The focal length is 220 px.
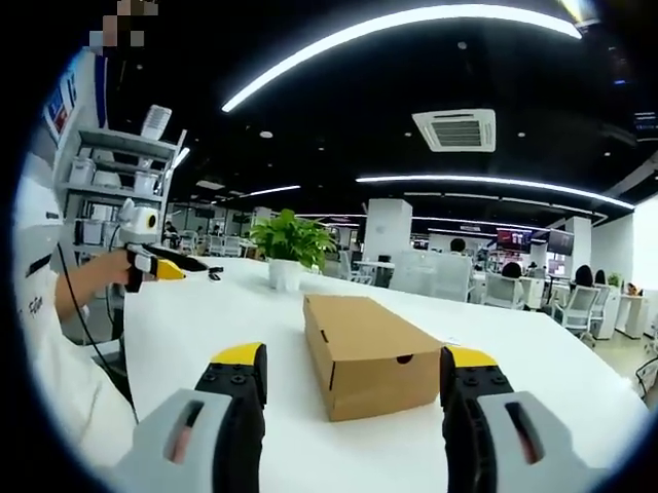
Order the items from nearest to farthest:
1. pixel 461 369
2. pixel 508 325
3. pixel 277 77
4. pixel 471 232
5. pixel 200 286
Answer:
pixel 461 369, pixel 508 325, pixel 200 286, pixel 277 77, pixel 471 232

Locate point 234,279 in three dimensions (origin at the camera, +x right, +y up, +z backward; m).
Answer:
(-0.521, -0.140, -0.917)

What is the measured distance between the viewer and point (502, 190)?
3.63 meters

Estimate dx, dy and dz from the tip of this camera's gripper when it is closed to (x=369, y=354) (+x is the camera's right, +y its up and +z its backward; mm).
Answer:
(14, -58, -86)

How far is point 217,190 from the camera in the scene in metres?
4.93

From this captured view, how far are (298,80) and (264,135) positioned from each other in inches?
56.04

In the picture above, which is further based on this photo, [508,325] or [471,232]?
[471,232]

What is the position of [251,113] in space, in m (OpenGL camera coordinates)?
(-1.326, 1.922, -2.379)

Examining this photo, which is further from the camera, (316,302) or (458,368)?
(316,302)

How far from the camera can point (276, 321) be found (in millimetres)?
508

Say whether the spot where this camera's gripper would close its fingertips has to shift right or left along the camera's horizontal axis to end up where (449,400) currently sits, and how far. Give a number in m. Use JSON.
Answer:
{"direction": "right", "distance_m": 0.034}

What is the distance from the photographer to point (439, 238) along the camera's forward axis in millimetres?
4995

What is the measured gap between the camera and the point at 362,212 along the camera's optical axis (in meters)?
5.25

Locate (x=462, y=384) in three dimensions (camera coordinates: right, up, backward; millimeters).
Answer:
(47, -55, -66)

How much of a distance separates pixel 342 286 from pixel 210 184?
5.40 metres

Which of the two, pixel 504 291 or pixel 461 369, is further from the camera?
pixel 504 291

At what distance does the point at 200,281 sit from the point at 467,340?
3.171 ft

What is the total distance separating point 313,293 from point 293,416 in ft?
2.30

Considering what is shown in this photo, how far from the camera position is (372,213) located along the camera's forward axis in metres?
5.22

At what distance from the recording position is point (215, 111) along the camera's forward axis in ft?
7.22

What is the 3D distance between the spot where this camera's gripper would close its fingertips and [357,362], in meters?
0.09

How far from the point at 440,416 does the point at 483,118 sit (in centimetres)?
250.8

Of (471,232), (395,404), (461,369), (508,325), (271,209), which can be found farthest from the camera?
(271,209)

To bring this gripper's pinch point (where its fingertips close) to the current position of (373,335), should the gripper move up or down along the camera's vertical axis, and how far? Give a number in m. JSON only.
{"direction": "down", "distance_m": 0.059}

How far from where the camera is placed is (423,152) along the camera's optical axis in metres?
2.95

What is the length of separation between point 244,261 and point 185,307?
125.0 cm

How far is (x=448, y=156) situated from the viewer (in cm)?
286.9
